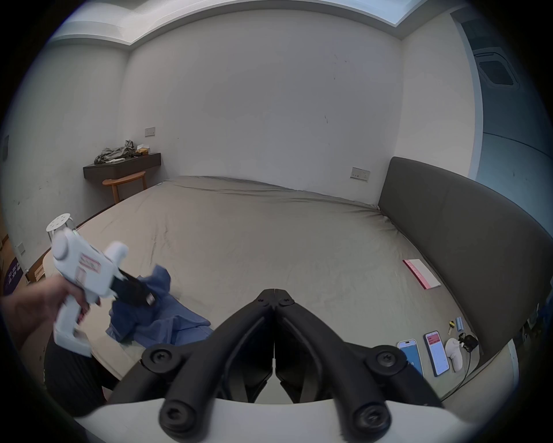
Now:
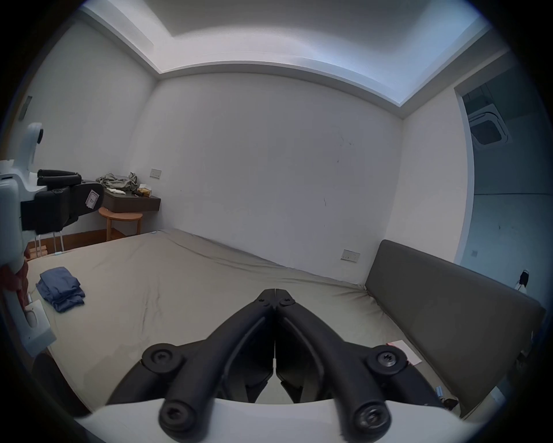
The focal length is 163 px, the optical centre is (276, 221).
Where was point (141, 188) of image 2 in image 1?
[139, 149]
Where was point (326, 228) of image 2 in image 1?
[331, 146]
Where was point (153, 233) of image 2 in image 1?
[159, 184]
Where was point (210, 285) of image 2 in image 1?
[217, 212]
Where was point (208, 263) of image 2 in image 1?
[214, 195]
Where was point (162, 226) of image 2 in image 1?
[166, 176]
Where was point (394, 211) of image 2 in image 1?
[402, 128]
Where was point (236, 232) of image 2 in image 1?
[239, 163]
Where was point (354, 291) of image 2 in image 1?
[367, 209]
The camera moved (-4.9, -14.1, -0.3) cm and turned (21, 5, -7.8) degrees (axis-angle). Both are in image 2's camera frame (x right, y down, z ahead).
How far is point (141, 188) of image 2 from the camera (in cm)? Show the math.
Same point in image 1: (139, 149)
Lens distortion: too large to triangulate
Depth ≈ 128.6 cm
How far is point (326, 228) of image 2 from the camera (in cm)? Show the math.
Same point in image 1: (331, 146)
Lens distortion: too large to triangulate
Depth ≈ 139.7 cm
